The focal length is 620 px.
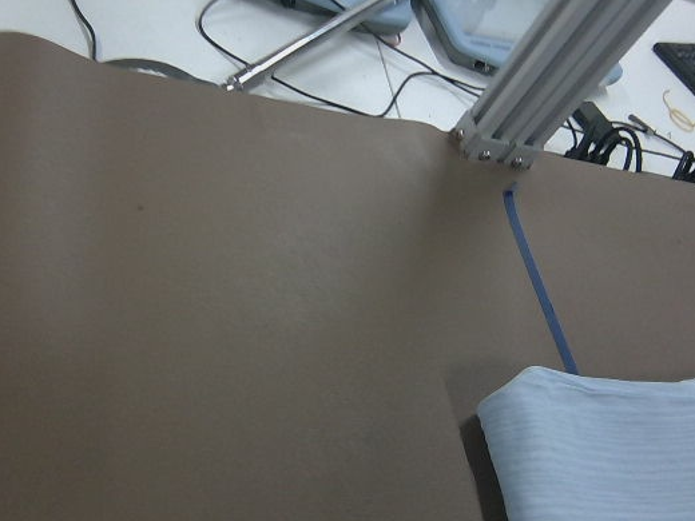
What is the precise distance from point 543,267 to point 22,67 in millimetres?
375

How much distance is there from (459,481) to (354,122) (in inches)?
10.52

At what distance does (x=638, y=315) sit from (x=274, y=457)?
310mm

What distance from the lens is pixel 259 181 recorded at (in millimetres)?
398

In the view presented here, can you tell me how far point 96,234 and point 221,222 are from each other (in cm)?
7.1

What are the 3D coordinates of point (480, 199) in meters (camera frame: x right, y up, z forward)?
(0.101, 0.046, 0.477)

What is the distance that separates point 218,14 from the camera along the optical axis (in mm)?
662

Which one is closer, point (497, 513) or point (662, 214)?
point (497, 513)

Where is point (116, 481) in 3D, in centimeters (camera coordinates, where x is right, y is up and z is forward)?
(-9.9, -9.5, 26.5)

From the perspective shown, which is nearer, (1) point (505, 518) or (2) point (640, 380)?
(1) point (505, 518)

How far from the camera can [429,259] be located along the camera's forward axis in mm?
419

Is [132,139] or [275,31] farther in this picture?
[275,31]

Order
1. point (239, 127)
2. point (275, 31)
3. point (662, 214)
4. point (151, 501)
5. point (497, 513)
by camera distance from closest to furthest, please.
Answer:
point (151, 501), point (497, 513), point (239, 127), point (662, 214), point (275, 31)

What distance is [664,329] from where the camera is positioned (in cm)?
47.7

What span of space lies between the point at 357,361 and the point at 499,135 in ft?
0.76

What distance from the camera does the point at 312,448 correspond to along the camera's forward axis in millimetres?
310

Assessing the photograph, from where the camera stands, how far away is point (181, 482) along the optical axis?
276 mm

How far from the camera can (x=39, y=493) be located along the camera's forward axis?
0.25 metres

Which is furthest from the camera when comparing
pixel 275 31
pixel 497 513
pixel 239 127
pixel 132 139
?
pixel 275 31

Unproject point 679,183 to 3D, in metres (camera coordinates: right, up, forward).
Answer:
(0.323, 0.075, 0.617)

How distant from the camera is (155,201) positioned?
357 millimetres

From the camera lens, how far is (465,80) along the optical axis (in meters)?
0.78

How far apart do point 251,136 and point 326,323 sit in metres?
0.15
